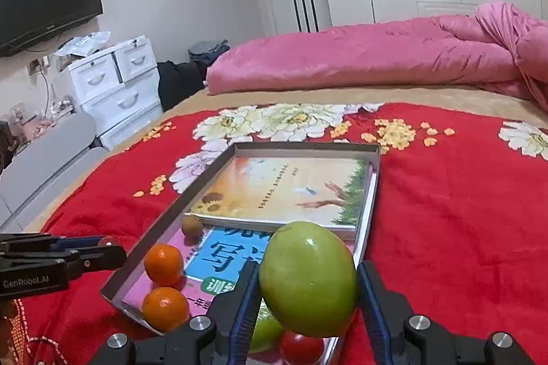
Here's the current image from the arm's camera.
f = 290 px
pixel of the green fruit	(309, 277)
